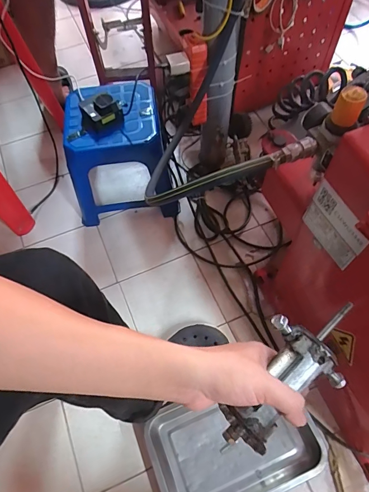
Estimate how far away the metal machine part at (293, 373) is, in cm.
31.9
